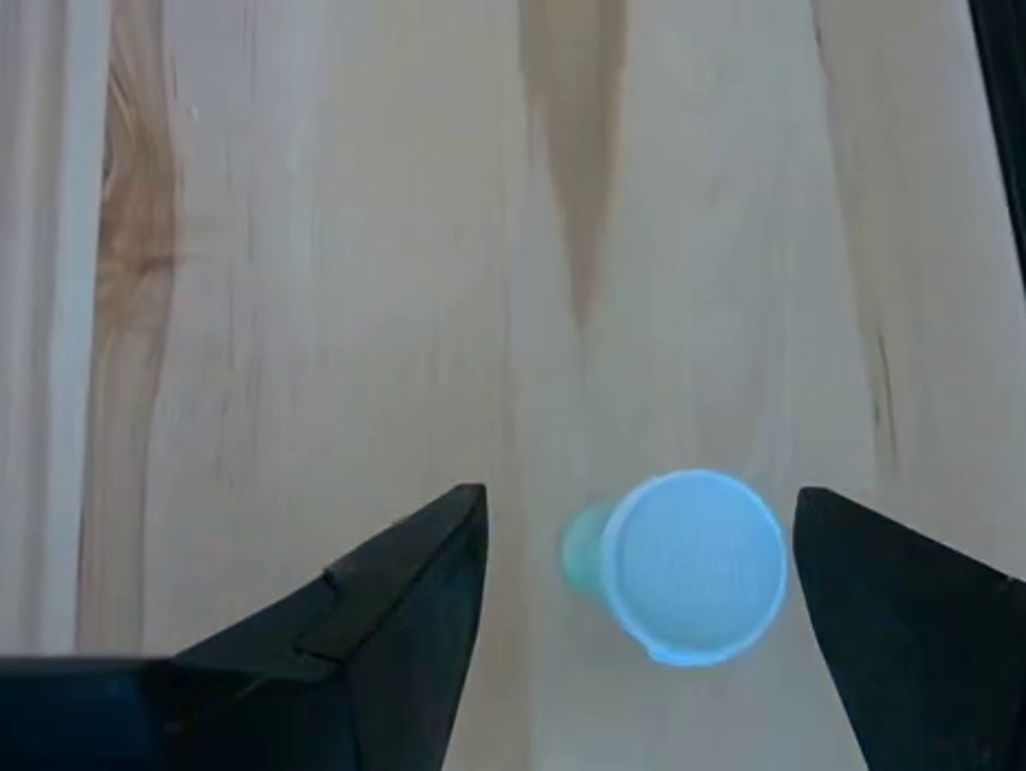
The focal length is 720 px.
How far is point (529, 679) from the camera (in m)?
0.150
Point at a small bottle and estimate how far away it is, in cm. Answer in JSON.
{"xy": [694, 562], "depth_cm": 9.5}
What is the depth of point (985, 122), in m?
0.199
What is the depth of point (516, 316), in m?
0.165
